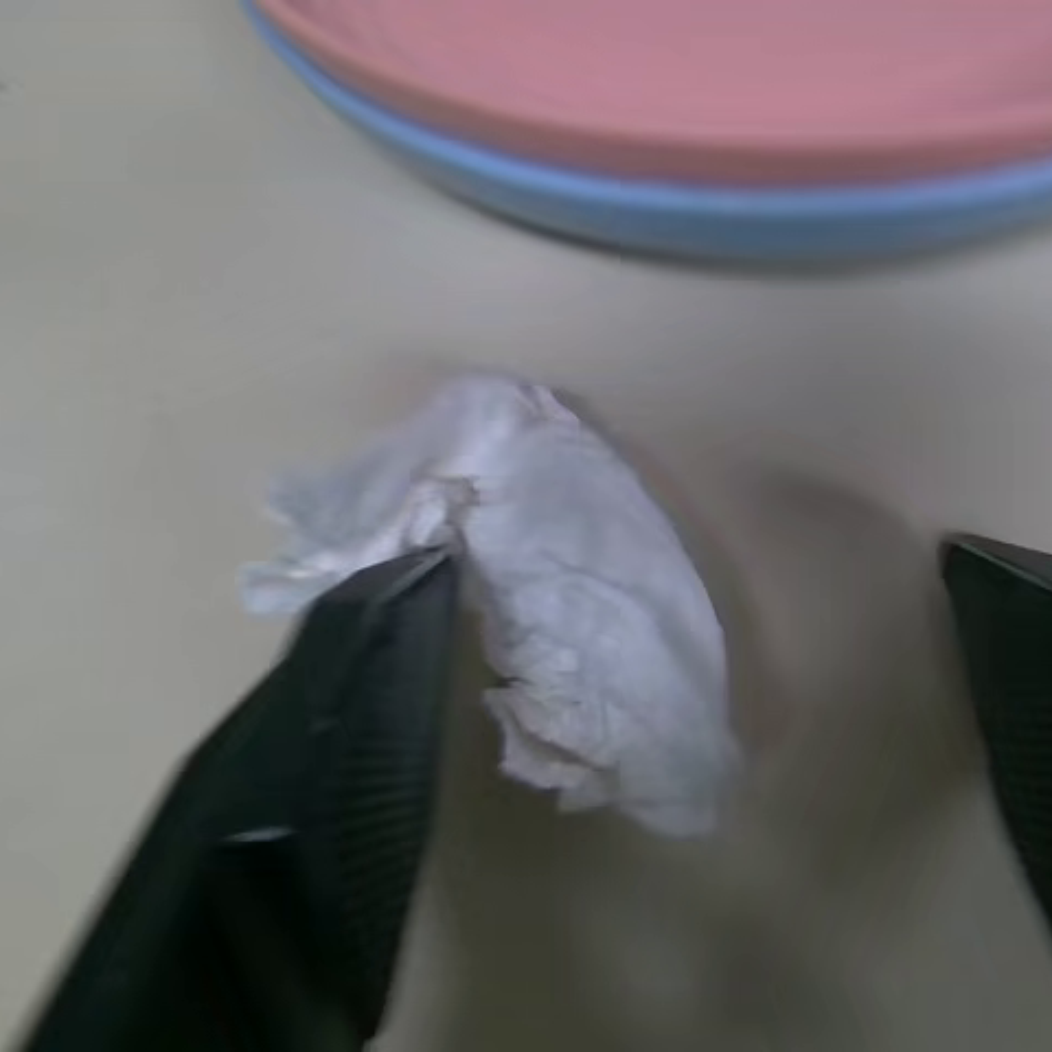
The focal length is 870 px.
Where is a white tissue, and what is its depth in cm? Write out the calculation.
Location: (603, 634)
Edges: (341, 463), (726, 708)
Span in pixels = √((726 - 341)² + (708 - 463)²) = 456 px
True span ≈ 5.3 cm
Distance = focal length · true span / span in pixels = 870 · 5.3 / 456 = 10.1 cm
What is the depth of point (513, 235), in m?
0.138
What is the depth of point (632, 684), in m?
0.095
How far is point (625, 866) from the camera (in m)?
0.093
